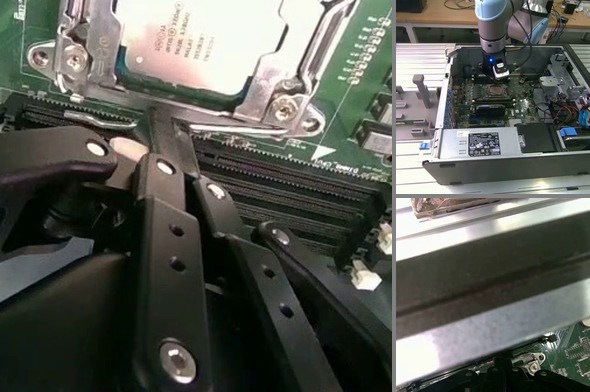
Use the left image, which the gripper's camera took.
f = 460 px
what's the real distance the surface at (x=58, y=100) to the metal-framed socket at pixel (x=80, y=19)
Around 3 cm, point to point.
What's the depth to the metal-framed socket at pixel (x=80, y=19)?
Somewhere near 14 cm.
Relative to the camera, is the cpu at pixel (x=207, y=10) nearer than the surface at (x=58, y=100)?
yes
